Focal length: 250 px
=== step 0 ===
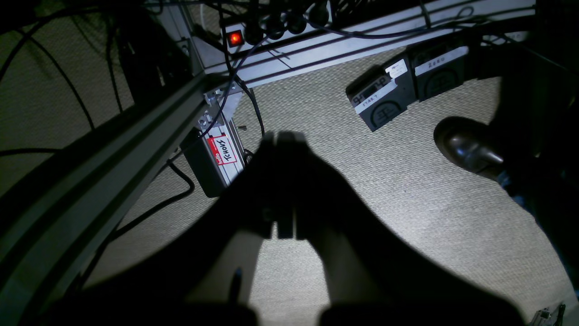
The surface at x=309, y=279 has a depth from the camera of 94 cm.
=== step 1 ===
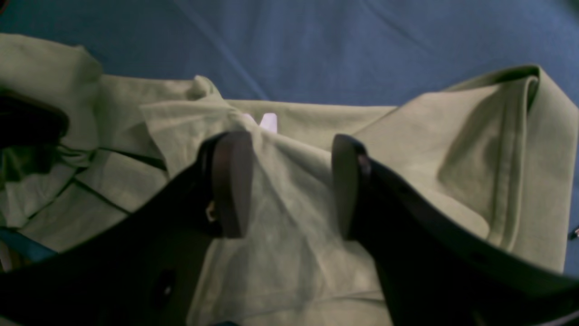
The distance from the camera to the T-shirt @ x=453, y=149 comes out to 18 cm.
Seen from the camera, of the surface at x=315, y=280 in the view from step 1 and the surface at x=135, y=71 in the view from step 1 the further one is the surface at x=135, y=71 in the view from step 1.
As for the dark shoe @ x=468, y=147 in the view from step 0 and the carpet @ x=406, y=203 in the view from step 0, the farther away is the carpet.
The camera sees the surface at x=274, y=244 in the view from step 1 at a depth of 17 cm.
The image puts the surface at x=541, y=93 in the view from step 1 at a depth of 16 cm.
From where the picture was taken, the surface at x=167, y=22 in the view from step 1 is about 25 cm away.
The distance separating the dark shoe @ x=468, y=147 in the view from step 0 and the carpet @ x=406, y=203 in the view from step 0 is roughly 23 cm.
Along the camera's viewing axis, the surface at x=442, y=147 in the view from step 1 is 18 cm out.
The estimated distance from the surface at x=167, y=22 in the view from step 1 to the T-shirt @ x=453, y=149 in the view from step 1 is 29 cm.
